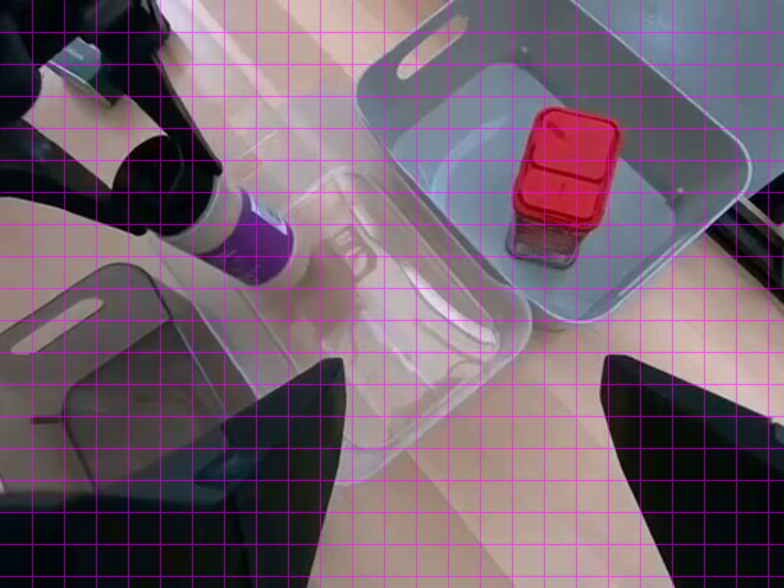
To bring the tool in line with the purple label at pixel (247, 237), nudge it left.
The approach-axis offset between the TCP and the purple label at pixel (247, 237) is 182 millimeters.
